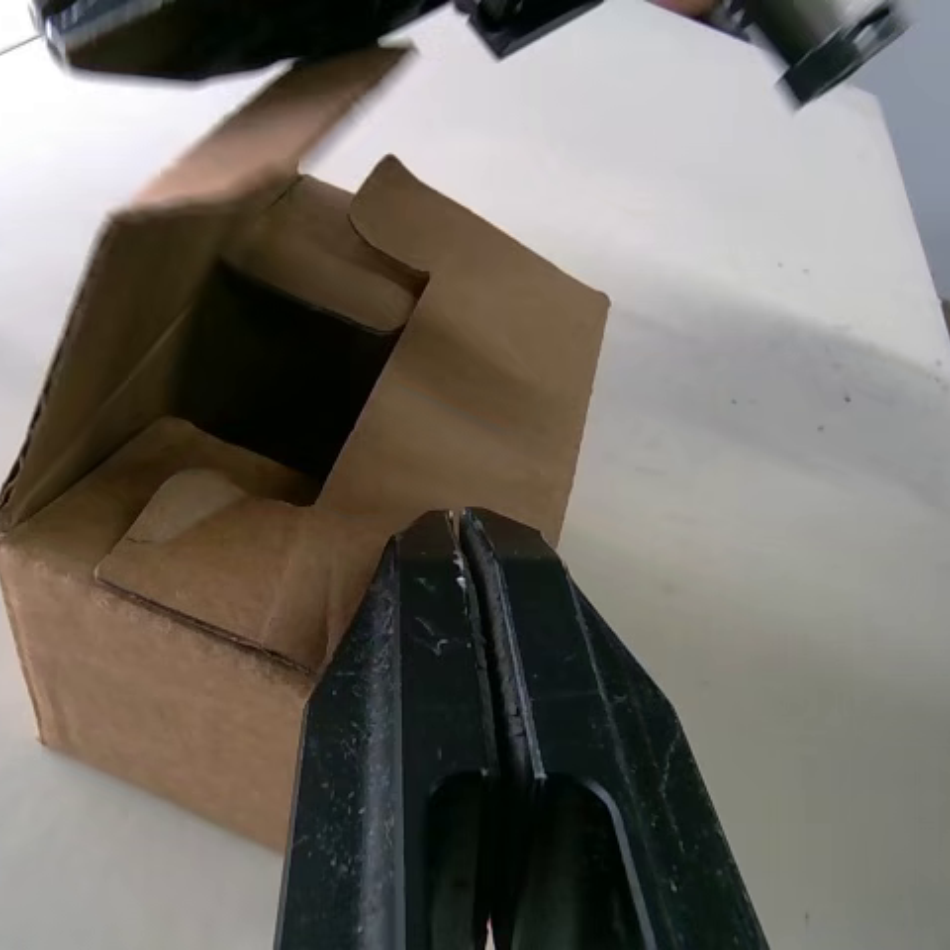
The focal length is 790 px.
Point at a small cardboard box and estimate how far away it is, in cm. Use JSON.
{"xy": [216, 499], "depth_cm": 9.7}
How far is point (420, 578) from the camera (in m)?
0.072
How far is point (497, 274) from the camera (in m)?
0.144
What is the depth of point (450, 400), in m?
0.123
